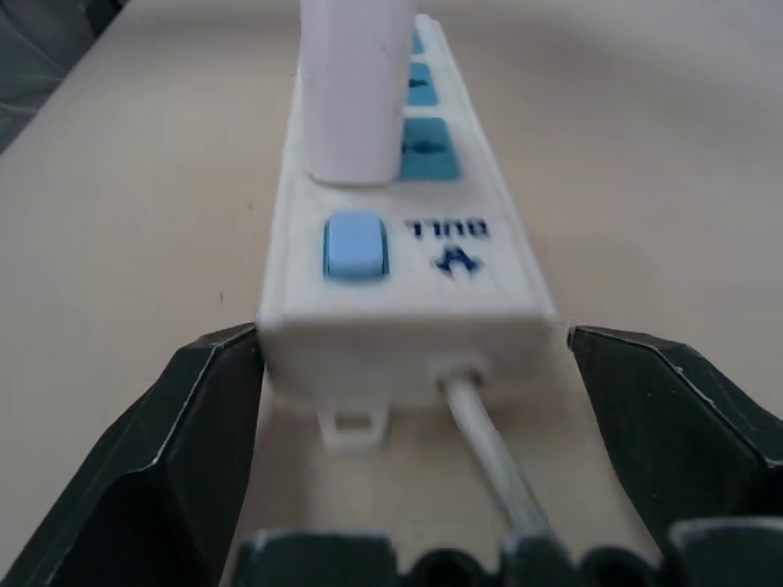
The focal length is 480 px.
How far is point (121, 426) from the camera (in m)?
0.063
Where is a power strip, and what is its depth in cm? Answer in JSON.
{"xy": [404, 284], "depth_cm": 8.8}
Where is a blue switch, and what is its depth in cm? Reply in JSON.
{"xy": [355, 235], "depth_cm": 9.0}
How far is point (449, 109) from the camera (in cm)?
13.4
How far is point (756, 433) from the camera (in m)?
0.060
